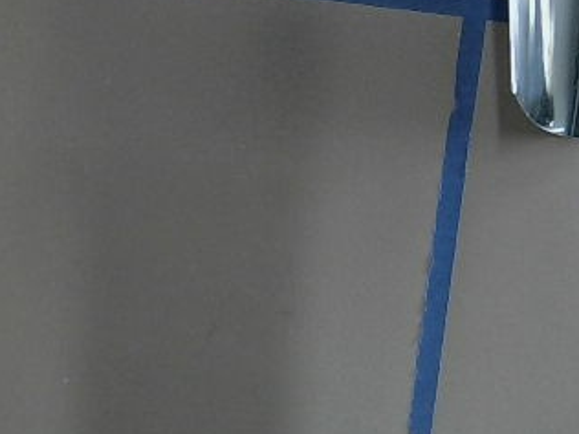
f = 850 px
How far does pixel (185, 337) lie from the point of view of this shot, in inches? Close to 14.5 inches.
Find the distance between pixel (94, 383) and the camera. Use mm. It's about 375 millimeters away.
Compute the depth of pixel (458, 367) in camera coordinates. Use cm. The depth is 35.6 centimeters.
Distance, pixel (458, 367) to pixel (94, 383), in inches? My estimate is 6.1 inches.
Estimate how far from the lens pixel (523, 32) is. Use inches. 12.9 inches.
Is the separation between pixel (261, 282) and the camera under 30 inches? Yes
